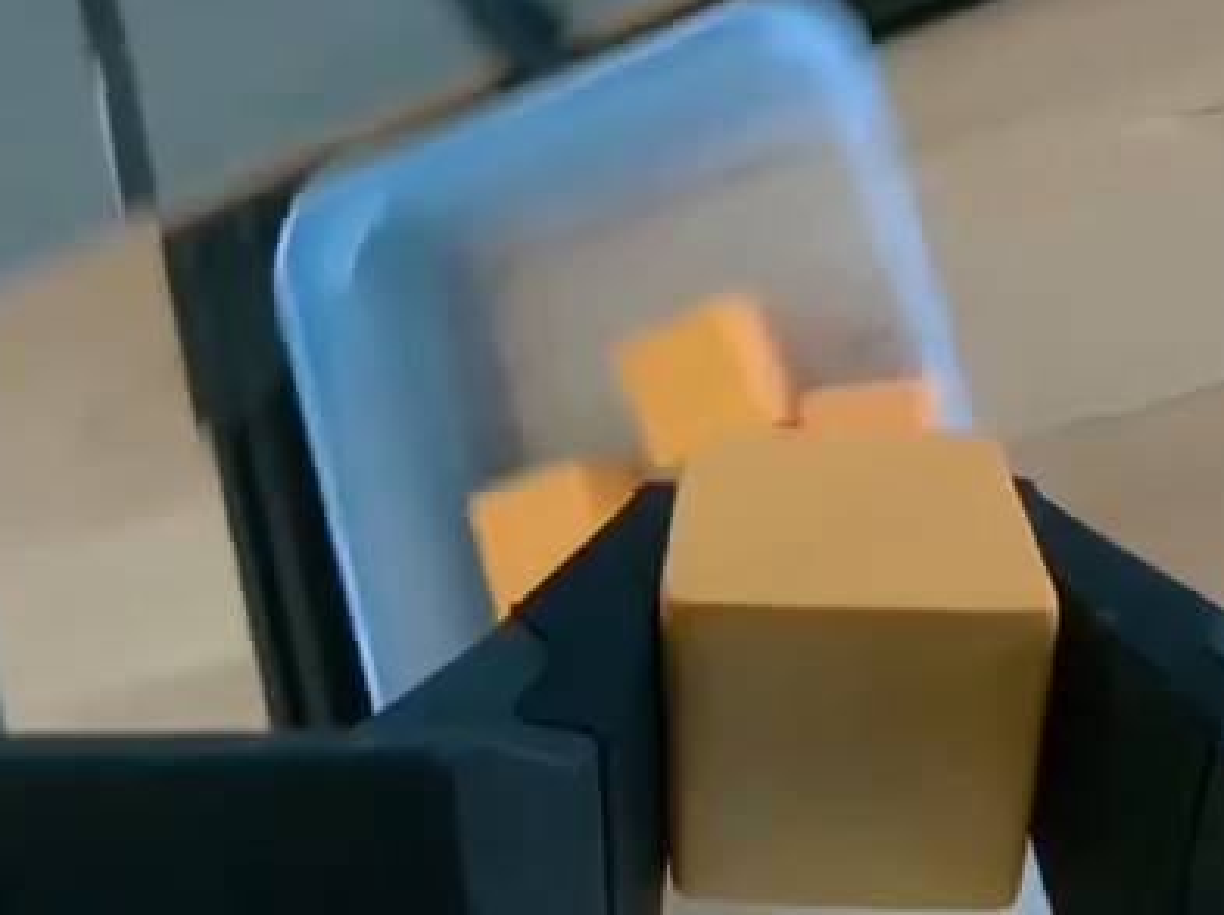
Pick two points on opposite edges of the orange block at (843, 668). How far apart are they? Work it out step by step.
Real span ≈ 2.9 cm
Edges: (666, 664), (1052, 674)
Span in pixels = √((1052 − 666)² + (674 − 664)²) = 386 px
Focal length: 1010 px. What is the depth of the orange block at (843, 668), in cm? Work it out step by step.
Distance = focal length × real span / span in pixels = 1010 × 2.9 / 386 = 7.6 cm
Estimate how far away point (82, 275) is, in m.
0.31
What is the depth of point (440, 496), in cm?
24.2
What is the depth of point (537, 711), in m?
0.06
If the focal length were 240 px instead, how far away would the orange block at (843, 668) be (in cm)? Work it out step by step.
Distance = focal length × real span / span in pixels = 240 × 2.9 / 386 = 1.8 cm
